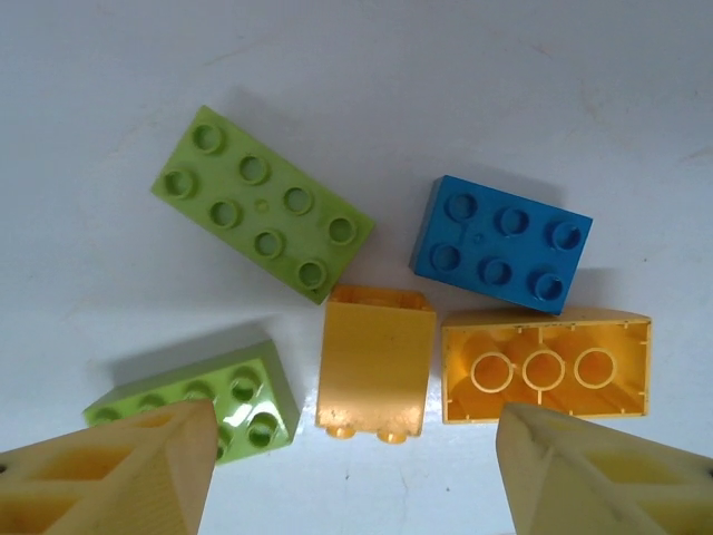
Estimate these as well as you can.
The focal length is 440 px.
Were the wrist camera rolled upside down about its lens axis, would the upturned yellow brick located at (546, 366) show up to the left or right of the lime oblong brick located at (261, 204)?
Left.

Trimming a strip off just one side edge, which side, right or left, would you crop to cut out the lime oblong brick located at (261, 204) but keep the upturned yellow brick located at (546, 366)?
Left.

